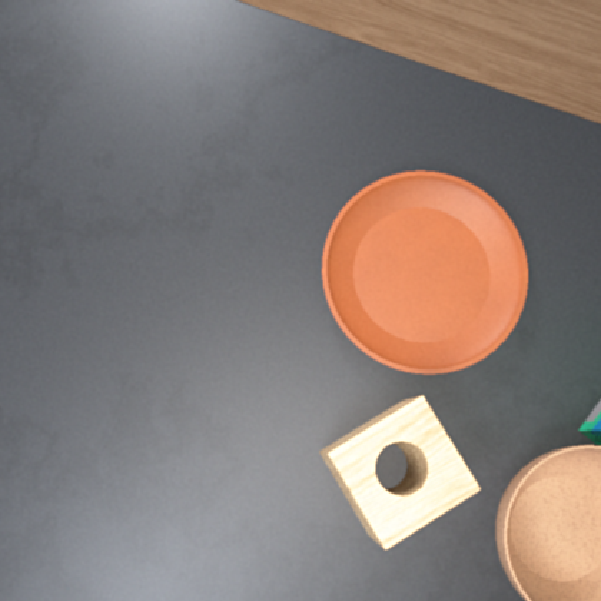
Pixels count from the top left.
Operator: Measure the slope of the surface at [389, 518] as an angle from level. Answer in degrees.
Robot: about 0 degrees
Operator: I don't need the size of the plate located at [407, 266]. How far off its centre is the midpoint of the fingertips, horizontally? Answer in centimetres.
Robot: about 18.0 centimetres
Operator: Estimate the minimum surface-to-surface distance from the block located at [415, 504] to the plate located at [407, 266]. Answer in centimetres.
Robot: about 1.9 centimetres
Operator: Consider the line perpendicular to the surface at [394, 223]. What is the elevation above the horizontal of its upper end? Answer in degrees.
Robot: about 90 degrees
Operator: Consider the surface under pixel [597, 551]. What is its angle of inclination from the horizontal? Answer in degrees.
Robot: about 1 degree
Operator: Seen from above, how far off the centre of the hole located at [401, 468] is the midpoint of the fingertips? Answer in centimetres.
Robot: about 7.3 centimetres
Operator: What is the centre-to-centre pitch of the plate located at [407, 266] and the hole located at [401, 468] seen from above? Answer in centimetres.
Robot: about 13.7 centimetres
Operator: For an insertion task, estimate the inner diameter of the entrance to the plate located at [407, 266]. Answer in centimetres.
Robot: about 13.9 centimetres
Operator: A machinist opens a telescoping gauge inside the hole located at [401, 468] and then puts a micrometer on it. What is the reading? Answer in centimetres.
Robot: about 3.3 centimetres
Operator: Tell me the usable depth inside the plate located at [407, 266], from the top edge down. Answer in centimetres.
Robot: about 1.1 centimetres
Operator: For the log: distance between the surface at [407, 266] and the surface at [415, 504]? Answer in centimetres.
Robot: about 17.1 centimetres
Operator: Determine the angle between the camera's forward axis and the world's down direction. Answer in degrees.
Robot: about 12 degrees
